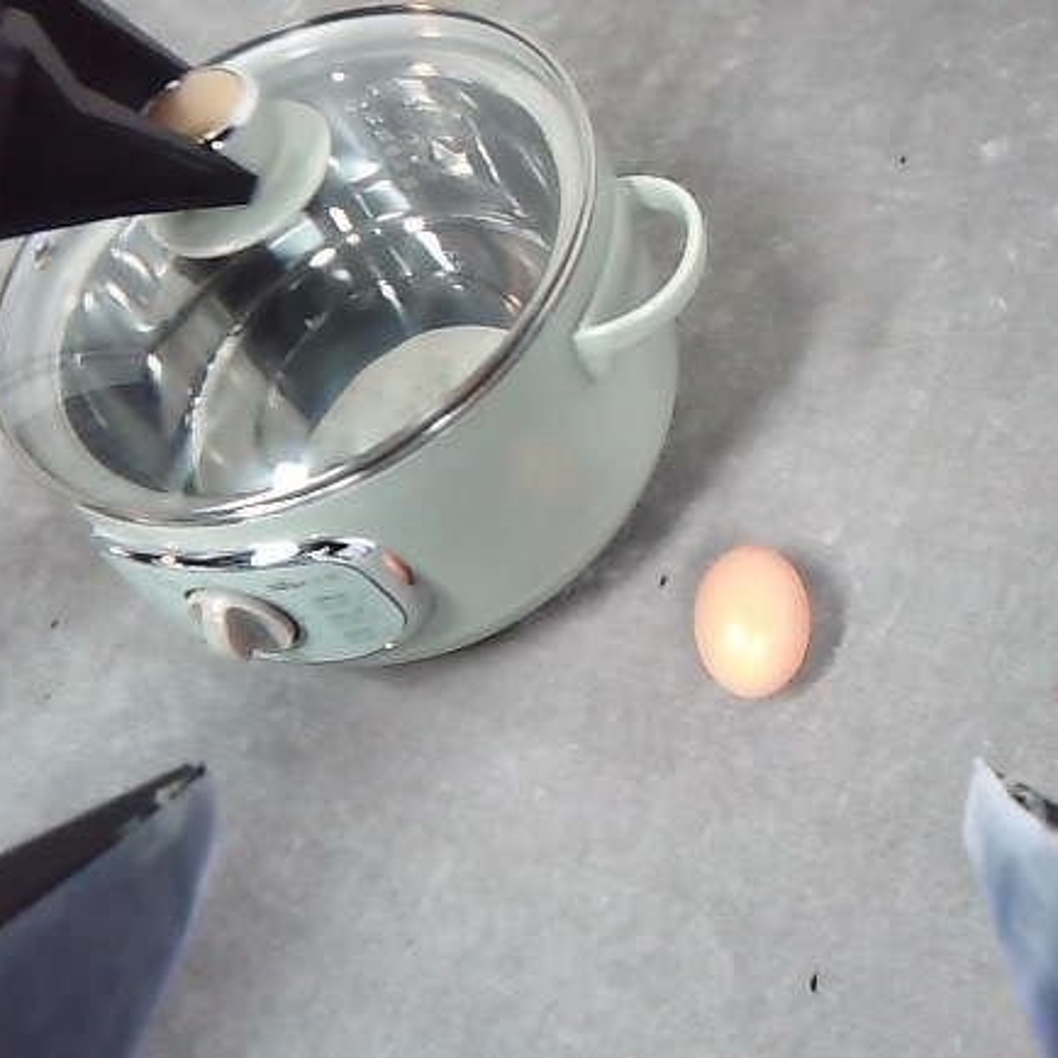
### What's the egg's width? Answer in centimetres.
4.3 centimetres

